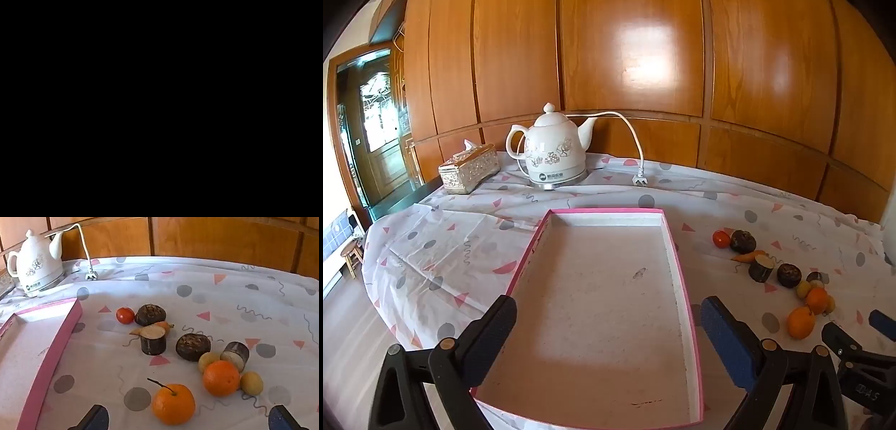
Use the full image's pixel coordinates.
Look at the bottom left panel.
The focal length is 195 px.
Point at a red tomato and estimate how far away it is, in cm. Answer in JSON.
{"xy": [125, 314], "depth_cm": 30.1}
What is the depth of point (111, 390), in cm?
21.3
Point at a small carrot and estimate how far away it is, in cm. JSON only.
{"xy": [165, 325], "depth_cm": 28.1}
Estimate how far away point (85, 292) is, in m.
0.371
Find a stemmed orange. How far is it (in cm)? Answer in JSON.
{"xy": [173, 404], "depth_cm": 17.2}
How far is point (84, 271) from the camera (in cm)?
50.5
